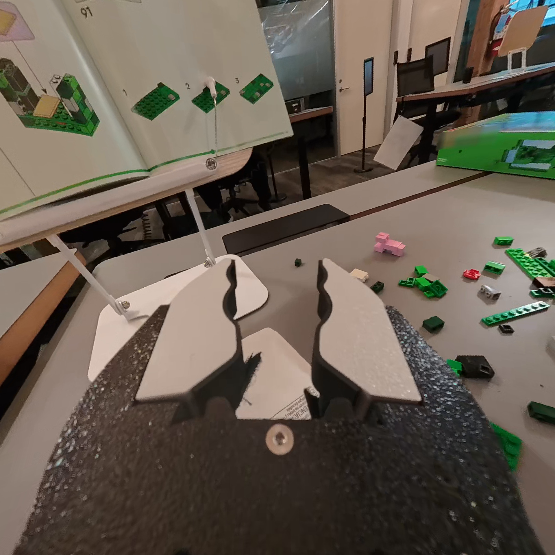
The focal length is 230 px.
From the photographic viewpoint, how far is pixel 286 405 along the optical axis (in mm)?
175

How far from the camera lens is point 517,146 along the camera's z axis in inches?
17.99

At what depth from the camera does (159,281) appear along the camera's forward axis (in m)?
0.402

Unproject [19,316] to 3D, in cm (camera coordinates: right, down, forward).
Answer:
(-33.5, 5.0, 30.2)

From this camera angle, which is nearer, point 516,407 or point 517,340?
point 516,407

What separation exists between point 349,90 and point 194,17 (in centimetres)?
436.1

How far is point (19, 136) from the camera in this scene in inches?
6.99

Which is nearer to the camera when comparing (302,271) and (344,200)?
(302,271)

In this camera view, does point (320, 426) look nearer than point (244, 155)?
Yes

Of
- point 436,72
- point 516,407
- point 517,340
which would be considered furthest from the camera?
point 436,72

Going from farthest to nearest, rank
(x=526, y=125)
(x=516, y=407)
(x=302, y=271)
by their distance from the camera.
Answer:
(x=526, y=125), (x=302, y=271), (x=516, y=407)

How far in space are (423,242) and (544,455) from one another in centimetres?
27.0

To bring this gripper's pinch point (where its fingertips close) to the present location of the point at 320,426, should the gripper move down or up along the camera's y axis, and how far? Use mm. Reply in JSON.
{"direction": "down", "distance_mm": 42}

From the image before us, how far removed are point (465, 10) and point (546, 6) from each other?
9.405 feet

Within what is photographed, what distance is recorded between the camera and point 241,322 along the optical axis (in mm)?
287

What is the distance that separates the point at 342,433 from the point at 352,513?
0.012 m

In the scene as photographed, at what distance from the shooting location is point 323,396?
0.251 feet

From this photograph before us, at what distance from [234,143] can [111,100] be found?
11.9 centimetres

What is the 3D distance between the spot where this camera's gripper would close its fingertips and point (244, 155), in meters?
0.208

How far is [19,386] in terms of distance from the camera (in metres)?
0.281

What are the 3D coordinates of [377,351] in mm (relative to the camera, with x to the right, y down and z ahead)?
(32, 23, 74)

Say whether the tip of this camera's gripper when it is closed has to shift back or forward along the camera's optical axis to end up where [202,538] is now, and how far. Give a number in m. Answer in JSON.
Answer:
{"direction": "back", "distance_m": 0.106}

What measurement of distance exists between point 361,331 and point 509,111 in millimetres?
3638

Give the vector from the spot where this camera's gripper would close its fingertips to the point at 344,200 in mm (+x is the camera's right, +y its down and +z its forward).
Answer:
(155, -169, 397)

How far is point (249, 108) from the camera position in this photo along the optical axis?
280mm

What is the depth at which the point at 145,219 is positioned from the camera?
160.0 centimetres

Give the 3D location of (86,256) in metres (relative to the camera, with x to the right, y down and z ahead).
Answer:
(-2.015, -0.225, 2.462)
